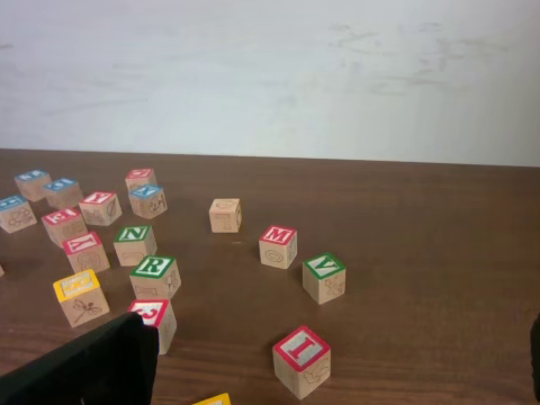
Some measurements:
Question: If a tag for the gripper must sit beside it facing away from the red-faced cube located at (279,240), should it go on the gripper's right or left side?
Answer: right

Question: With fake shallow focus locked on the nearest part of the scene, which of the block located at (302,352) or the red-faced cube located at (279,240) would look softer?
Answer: the red-faced cube

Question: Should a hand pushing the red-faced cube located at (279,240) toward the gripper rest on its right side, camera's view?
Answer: no

